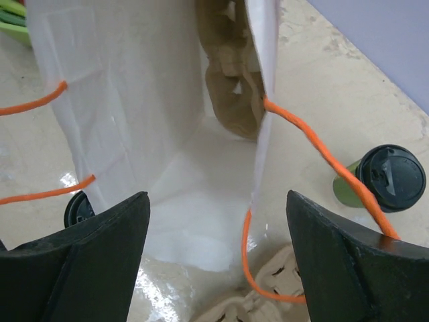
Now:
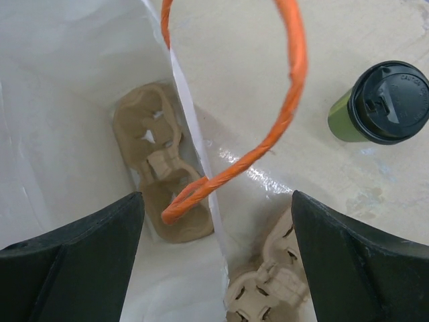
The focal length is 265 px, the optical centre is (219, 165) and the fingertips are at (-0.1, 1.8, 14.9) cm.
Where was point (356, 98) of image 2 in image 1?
[365, 166]
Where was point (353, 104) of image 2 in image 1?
[361, 170]
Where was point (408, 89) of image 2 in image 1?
[406, 171]
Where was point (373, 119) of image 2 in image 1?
[375, 186]
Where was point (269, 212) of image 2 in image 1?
[263, 249]
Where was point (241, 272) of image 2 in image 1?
[228, 295]
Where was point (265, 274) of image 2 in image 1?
[250, 303]
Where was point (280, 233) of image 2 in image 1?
[273, 267]
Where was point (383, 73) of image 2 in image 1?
[388, 152]
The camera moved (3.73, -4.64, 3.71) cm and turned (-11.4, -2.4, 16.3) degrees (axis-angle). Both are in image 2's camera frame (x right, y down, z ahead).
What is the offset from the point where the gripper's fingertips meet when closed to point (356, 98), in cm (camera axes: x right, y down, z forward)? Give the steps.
Match in image 1: (365, 166)
Lens distortion: small
Without the rotation = (365, 166) rotated by (11.4, 2.4, -16.3) degrees = (372, 67)
Disparity in y = 67 − 98 = -31 px
Pixels from centre = 67 − 165 = -98 px
Depth = (focal length × move down − pixels from centre × move ahead) / disparity = (265 × (-4.64) − (-98) × 3.71) / (-31) = (-1229.6 − (-363.58)) / (-31) = -866.02 / (-31) = 27.9 cm
Right of the camera ≈ 14.6 cm
Down from the camera ≈ -7.1 cm
Offset = (right, down, depth) − fingertips = (14.6, -7.1, 27.9) − (-0.1, 1.8, 14.9) = (14.7, -8.9, 13.0) cm
Between the fingers? no
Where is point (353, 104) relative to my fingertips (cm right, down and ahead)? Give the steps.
Match in image 1: (361, 170)
Lens distortion: small
Without the rotation = (361, 170) rotated by (11.4, 2.4, -16.3) degrees = (368, 73)
Disparity in y = 73 − 104 = -31 px
Pixels from centre = 73 − 165 = -92 px
Depth = (focal length × move down − pixels from centre × move ahead) / disparity = (265 × (-4.64) − (-92) × 3.71) / (-31) = (-1229.6 − (-341.32)) / (-31) = -888.28 / (-31) = 28.7 cm
Right of the camera ≈ 14.7 cm
Down from the camera ≈ -6.7 cm
Offset = (right, down, depth) − fingertips = (14.7, -6.7, 28.7) − (-0.1, 1.8, 14.9) = (14.8, -8.5, 13.8) cm
Between the fingers? no
